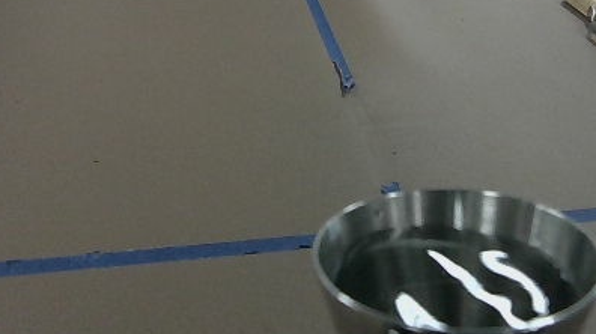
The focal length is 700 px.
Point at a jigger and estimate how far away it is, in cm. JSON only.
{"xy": [462, 291], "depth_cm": 12.5}
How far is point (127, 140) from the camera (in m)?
0.383
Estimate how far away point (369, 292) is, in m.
0.123
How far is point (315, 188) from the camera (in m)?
0.351
